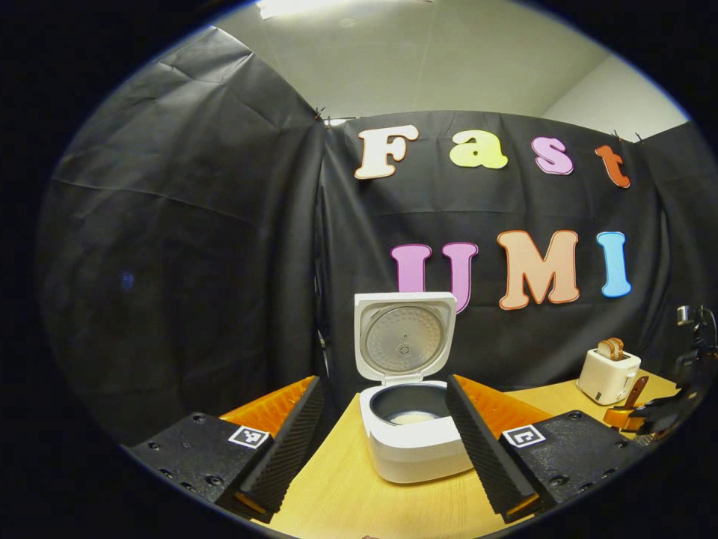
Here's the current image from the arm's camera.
Measured from the camera, the spot at pixel (199, 267) is 16 inches away.
The distance between the lens and the spot at pixel (226, 419) is 3 inches.
The spot at pixel (294, 336) and the spot at pixel (318, 294) are 8 inches apart.
In the comparison between the spot at pixel (294, 336) and the spot at pixel (318, 294), the closer to the camera is the spot at pixel (294, 336).
Comparing the spot at pixel (365, 199) and the spot at pixel (408, 370), the smaller distance from the camera belongs to the spot at pixel (408, 370).
The spot at pixel (533, 395) sits 21 inches from the camera.
The Euclidean distance from the spot at pixel (199, 267) to the spot at pixel (365, 199) measures 28 inches.
